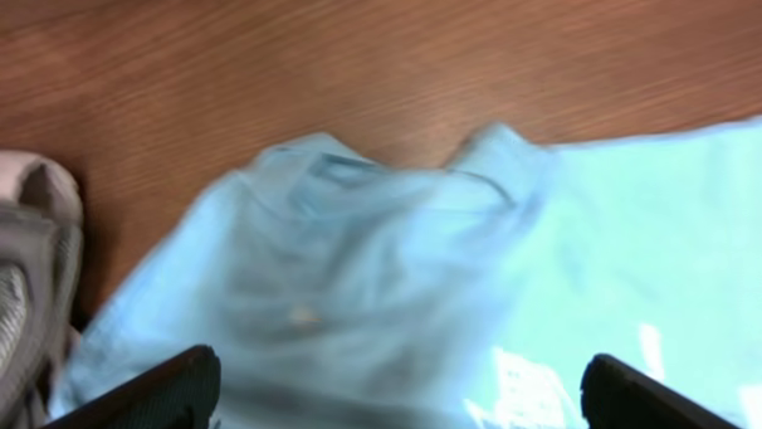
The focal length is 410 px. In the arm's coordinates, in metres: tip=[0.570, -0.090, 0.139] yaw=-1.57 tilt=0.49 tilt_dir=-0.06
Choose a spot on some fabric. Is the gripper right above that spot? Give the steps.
Fabric: at (406, 298)
Spot straight below the gripper: (394, 290)
Gap right in the picture: about 0.007 m
Gap up in the picture: about -0.004 m
Picture right, in the arm's axes = (cos(yaw), sin(yaw)) = (cos(-1.57), sin(-1.57)) = (0.001, -1.000)
Picture up, in the arm's axes = (-sin(yaw), cos(yaw)) = (1.000, 0.001)
Move = gap right * picture right + gap up * picture up = 0.007 * (0.001, -1.000) + (-0.004) * (1.000, 0.001) = (-0.004, -0.007) m
Target = tip + move = (0.570, -0.090) + (-0.004, -0.007) = (0.566, -0.097) m
Length of the move = sqrt((-0.004)^2 + (-0.007)^2) = 0.008 m
Lined up (within 0.02 m)? 0.008 < 0.02, so yes
